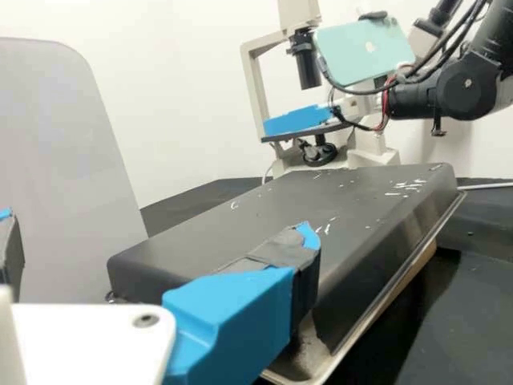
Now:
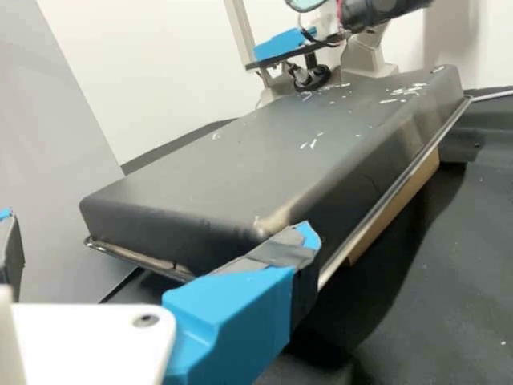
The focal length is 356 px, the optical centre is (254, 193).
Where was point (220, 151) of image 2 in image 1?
[240, 223]
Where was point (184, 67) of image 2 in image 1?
[200, 127]
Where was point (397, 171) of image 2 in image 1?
[400, 260]
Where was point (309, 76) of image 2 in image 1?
[317, 153]
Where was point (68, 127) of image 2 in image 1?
[107, 191]
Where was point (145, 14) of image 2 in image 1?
[170, 80]
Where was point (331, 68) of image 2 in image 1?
[338, 147]
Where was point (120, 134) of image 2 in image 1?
[133, 184]
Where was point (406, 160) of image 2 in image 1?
[408, 249]
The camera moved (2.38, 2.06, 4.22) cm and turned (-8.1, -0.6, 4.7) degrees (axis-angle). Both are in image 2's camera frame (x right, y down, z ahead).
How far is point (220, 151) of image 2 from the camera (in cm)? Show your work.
Match in image 1: (240, 223)
Lens distortion: small
Without the rotation = (240, 223) rotated by (8.1, 0.6, -4.7) degrees = (244, 174)
Shift in x = 244 − 220 = 24 px
Pixels from centre = 244 − 254 = -10 px
Depth = (focal length × move right − pixels from centre × move ahead) ÷ shift = (356 × 2.38 − (-10) × 4.22) ÷ 24 = (847.28 − (-42.2)) ÷ 24 = 889.48 ÷ 24 = 37.1 cm
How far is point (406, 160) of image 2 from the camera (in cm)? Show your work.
Match in image 1: (408, 249)
Lens distortion: small
Without the rotation = (408, 249) rotated by (8.1, 0.6, -4.7) degrees = (413, 186)
Shift in y = 186 − 160 = 26 px
Pixels from centre = 186 − 193 = -7 px
Depth = (focal length × move down − pixels from centre × move ahead) ÷ shift = (356 × 2.06 − (-7) × 4.22) ÷ 26 = (733.36 − (-29.54)) ÷ 26 = 762.9 ÷ 26 = 29.3 cm
